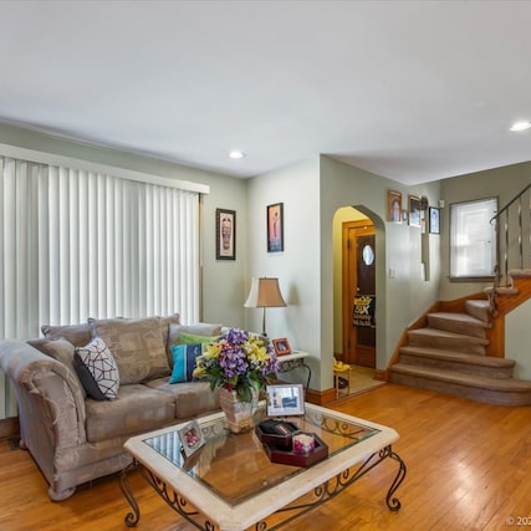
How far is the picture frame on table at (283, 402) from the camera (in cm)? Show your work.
Opposite edges: (266, 400), (304, 400)
Real span ≈ 21.0 cm
Span in the image = 304 - 266 = 38 px
Focal length ≈ 380 px
Distance = focal length × real span / span in the image = 380 × 21.0 / 38 = 210.0 cm
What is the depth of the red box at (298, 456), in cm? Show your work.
Opposite edges: (270, 461), (325, 442)
Real span ≈ 24.9 cm
Span in the image = √((325 - 270)² + (461 - 442)²) = 58 px
Distance = focal length × real span / span in the image = 380 × 24.9 / 58 = 163.1 cm
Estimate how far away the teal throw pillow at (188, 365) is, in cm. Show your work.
Opposite edges: (186, 343), (185, 382)
Real span ≈ 30.2 cm
Span in the image = √((186 - 185)² + (382 - 343)²) = 39 px
Distance = focal length × real span / span in the image = 380 × 30.2 / 39 = 294.3 cm
